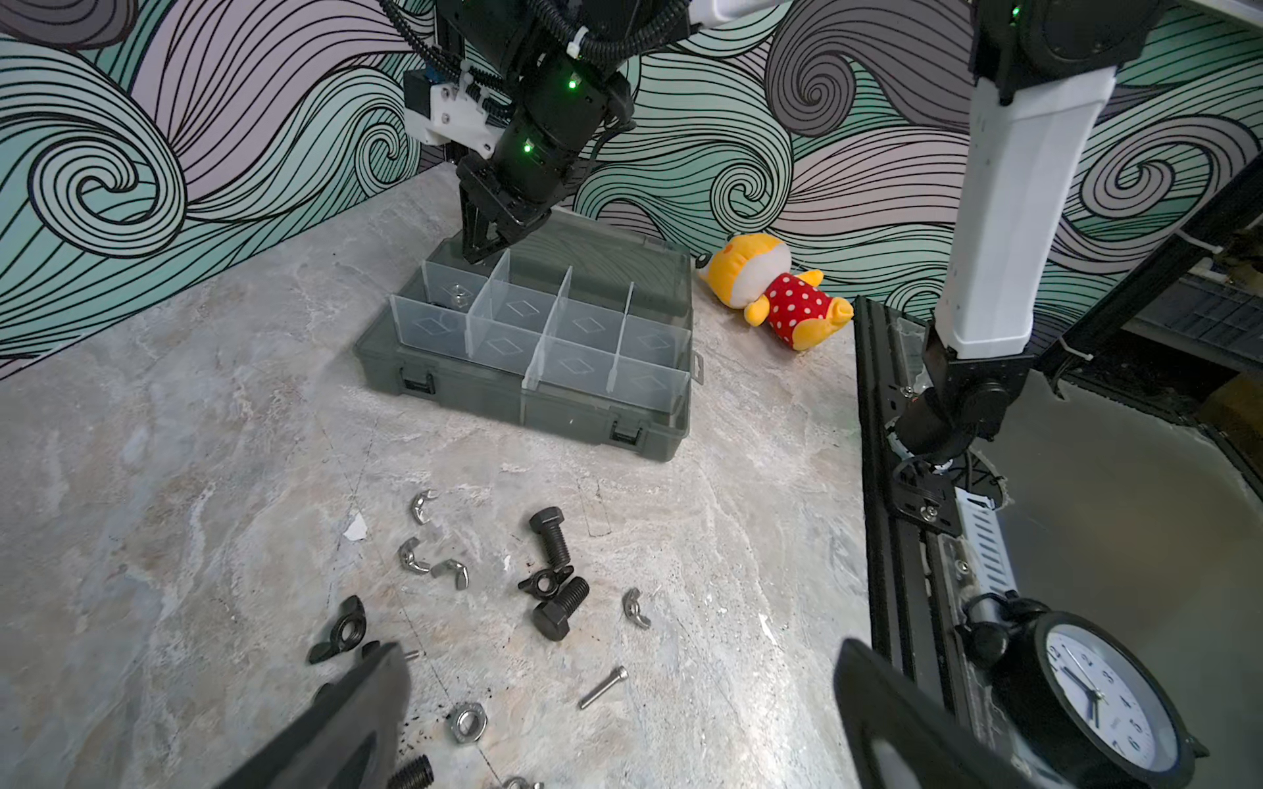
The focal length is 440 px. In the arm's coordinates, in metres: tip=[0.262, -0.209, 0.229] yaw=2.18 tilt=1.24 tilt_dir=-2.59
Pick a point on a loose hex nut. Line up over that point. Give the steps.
Loose hex nut: pixel (468, 722)
Going straight down, the gripper lands at: (562, 780)
Error right in the image ≈ -0.058 m
Error up in the image ≈ 0.025 m
Image right, in the arm's axes = (cos(yaw), sin(yaw)) = (cos(2.18), sin(2.18)) = (-0.572, 0.820)
Image up, in the arm's axes = (-sin(yaw), cos(yaw)) = (-0.820, -0.572)
Move = error right × image right + error up × image up = -0.058 × (-0.572, 0.820) + 0.025 × (-0.820, -0.572) = (0.013, -0.062) m
Target = tip + move = (0.262, -0.209) + (0.013, -0.062) = (0.275, -0.271) m
Length of the move = √(0.013² + (-0.062)²) = 0.063 m
Lined up already (within 0.02 m)? 0.063 ≥ 0.02, so no
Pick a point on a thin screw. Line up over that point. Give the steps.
Thin screw: pixel (610, 681)
Going straight down, the gripper lands at: (562, 780)
Error right in the image ≈ 0.028 m
Error up in the image ≈ 0.049 m
Image right, in the arm's axes = (cos(yaw), sin(yaw)) = (cos(2.18), sin(2.18)) = (-0.572, 0.820)
Image up, in the arm's axes = (-sin(yaw), cos(yaw)) = (-0.820, -0.572)
Move = error right × image right + error up × image up = 0.028 × (-0.572, 0.820) + 0.049 × (-0.820, -0.572) = (-0.056, -0.005) m
Target = tip + move = (0.262, -0.209) + (-0.056, -0.005) = (0.206, -0.214) m
Length of the move = √((-0.056)² + (-0.005)²) = 0.056 m
Lined up already (within 0.02 m)? 0.056 ≥ 0.02, so no
